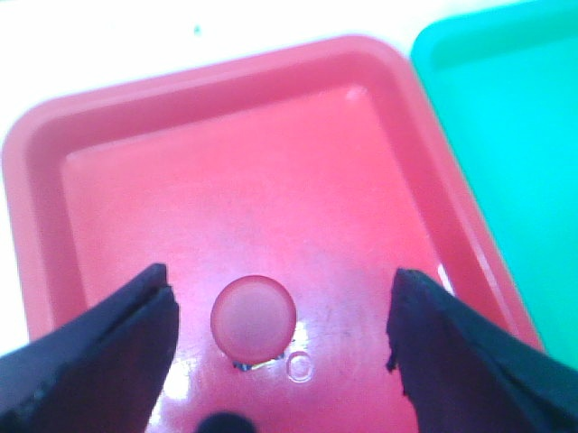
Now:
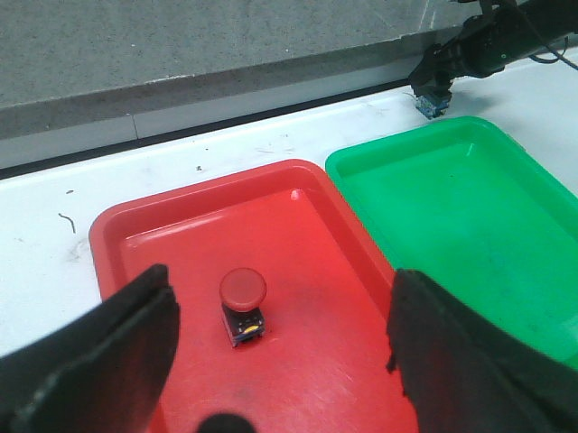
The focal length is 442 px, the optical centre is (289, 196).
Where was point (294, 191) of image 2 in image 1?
[353, 90]
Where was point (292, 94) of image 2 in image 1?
out of view
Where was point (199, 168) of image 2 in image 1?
[197, 27]
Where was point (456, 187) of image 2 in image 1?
out of view
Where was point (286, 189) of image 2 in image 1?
[340, 86]
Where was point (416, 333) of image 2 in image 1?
on the gripper
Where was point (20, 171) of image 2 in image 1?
out of view
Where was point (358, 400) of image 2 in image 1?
out of view
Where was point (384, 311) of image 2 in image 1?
hidden
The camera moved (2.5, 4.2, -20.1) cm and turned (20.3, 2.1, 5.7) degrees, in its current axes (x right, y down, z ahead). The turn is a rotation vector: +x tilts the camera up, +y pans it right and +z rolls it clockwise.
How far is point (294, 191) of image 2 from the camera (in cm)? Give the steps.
Match in image 1: (353, 90)
Lens distortion: small
Without the rotation = (353, 90) rotated by (-20.3, -2.1, -5.7) degrees = (332, 244)
Shift in y = 244 - 191 = 53 px
Pixels from centre = 244 - 196 = 48 px
Depth = (focal length * move down - pixels from centre * move ahead) / shift = (442 * 4.2 - 48 * (-20.1)) / 53 = (1856.4 - (-964.8)) / 53 = 2821.2 / 53 = 53.2 cm
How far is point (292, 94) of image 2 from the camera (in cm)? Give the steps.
Match in image 1: out of view, so can't triangulate
Depth by eye ~ 62.0 cm
